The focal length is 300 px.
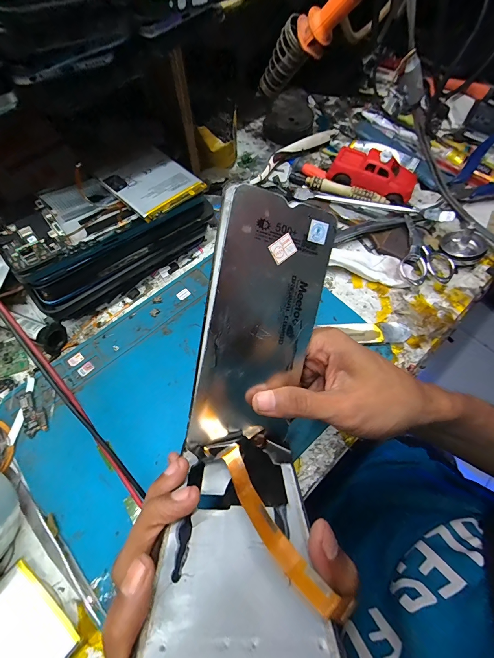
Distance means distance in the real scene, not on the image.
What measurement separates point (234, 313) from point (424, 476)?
14.76 inches

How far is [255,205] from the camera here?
159mm

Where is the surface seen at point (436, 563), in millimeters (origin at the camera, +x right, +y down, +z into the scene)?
(167, 207, 264)

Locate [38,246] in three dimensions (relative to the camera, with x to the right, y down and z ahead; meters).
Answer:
(-0.154, -0.061, 0.218)

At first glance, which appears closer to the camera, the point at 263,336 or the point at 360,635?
the point at 263,336

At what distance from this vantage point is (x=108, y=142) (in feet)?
0.922

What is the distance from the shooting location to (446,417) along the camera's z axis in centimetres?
20.2

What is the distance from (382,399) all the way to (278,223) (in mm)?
125

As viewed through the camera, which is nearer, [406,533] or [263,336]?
[263,336]

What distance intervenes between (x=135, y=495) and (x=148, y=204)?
215 mm

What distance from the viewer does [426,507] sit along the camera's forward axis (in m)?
0.354

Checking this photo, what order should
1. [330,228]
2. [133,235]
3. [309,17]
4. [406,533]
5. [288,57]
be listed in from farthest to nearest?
[406,533], [288,57], [309,17], [133,235], [330,228]

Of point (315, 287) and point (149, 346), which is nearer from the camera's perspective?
point (315, 287)

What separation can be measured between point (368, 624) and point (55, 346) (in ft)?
1.203

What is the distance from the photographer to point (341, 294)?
0.973 ft

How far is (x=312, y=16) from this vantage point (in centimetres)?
27.0

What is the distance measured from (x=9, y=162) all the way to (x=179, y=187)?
170 mm

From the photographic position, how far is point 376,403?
7.29 inches

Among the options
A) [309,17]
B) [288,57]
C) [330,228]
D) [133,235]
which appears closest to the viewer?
[330,228]

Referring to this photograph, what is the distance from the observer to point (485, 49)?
1.369ft

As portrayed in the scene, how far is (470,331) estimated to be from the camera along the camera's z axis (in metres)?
1.187

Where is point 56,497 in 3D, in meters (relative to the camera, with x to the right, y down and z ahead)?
(-0.142, 0.126, 0.222)

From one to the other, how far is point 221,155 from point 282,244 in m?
0.238
